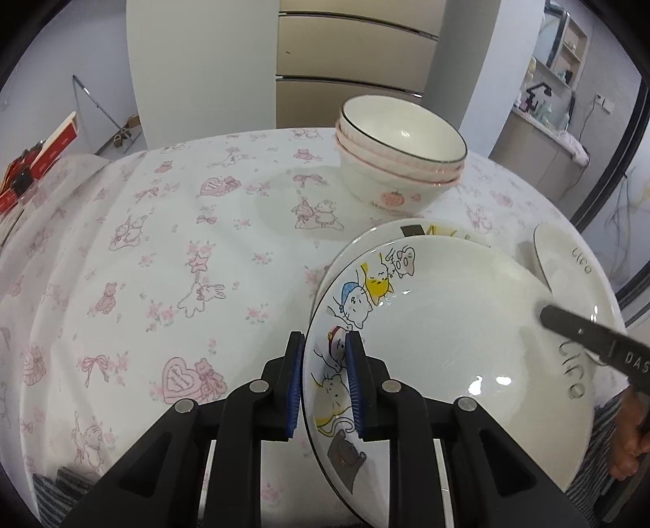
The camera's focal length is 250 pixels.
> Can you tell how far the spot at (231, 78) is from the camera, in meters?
Around 0.937 metres
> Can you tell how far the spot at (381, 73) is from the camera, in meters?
Around 0.614 metres
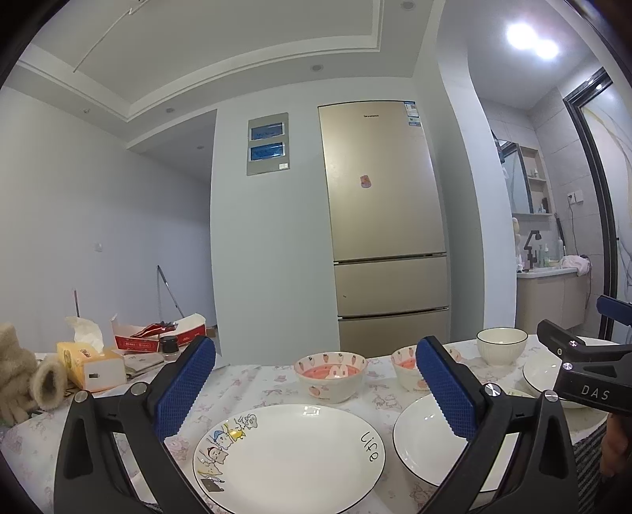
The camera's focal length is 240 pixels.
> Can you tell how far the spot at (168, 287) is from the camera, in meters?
Around 2.584 metres
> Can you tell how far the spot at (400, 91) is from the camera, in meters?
Around 1.480 metres
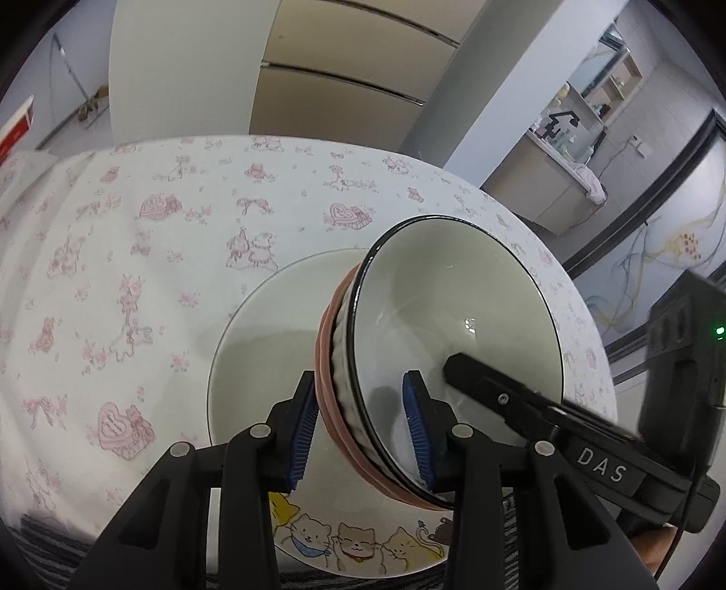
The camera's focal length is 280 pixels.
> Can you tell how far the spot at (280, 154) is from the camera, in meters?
Around 0.292 metres
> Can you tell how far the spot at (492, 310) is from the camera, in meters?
Around 0.138 metres
